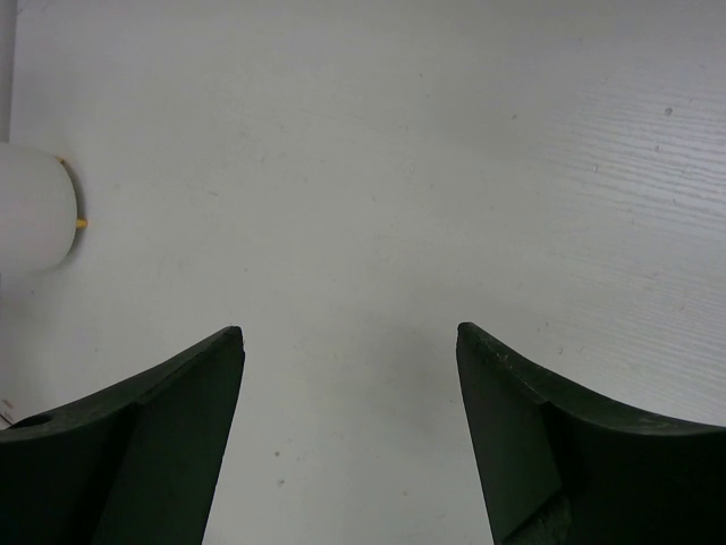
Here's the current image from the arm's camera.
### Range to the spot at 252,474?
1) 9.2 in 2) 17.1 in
2) 17.1 in

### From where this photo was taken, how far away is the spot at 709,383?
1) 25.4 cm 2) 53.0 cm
1) 25.4 cm

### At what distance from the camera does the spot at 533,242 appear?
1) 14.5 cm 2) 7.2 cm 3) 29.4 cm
3) 29.4 cm

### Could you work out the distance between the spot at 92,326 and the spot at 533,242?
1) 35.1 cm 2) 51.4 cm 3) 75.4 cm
2) 51.4 cm

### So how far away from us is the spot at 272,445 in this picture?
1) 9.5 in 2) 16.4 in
2) 16.4 in

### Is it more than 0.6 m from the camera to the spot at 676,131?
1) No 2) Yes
1) No

